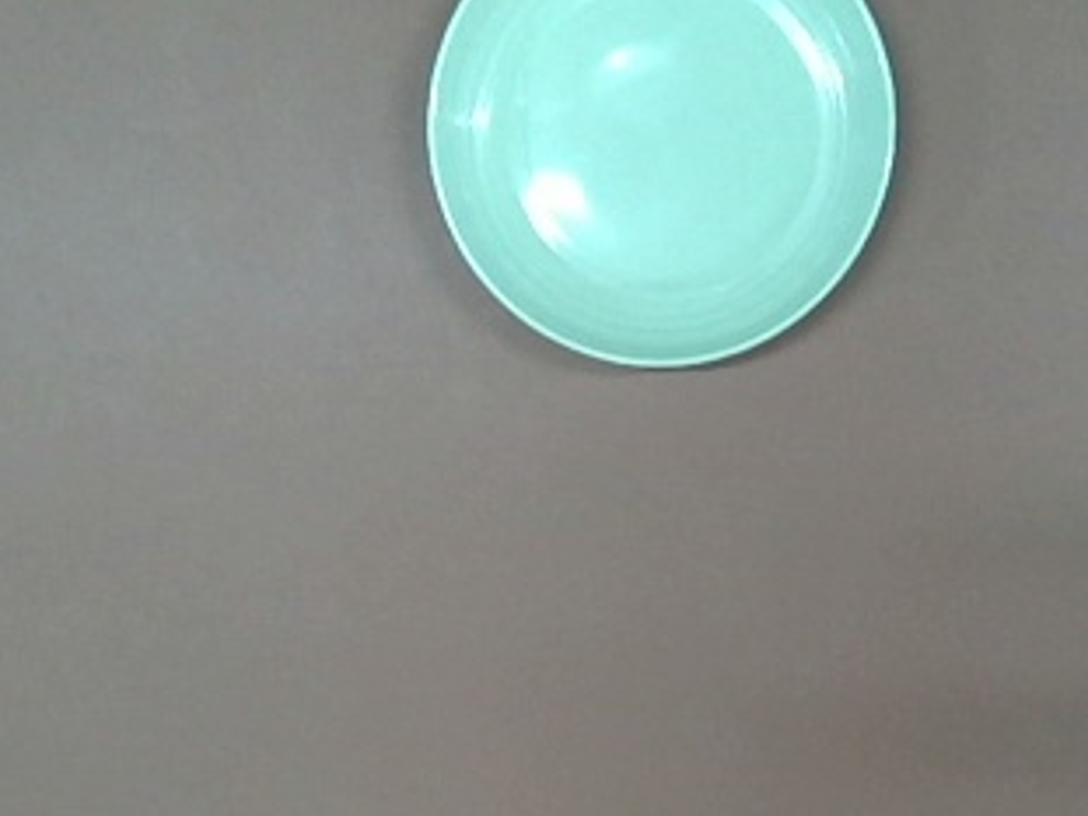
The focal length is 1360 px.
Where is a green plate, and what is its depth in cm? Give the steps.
Location: (662, 124)
Edges: (428, 124), (897, 124)
Size in pixels = 897 − 428 = 469 px
Actual size ≈ 20.0 cm
Depth = focal length × actual size / size in pixels = 1360 × 20.0 / 469 = 58.0 cm
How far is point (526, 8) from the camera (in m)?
0.58
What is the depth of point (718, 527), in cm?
63.1
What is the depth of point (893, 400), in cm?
62.0
